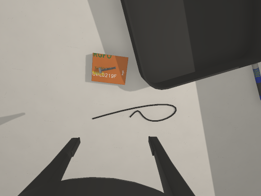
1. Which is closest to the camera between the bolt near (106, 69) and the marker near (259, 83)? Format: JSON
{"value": "bolt"}
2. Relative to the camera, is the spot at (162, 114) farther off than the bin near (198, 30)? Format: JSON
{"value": true}
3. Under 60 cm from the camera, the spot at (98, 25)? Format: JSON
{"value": true}
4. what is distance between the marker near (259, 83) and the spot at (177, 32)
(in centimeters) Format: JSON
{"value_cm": 28.8}
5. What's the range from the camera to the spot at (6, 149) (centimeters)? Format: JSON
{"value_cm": 42.0}
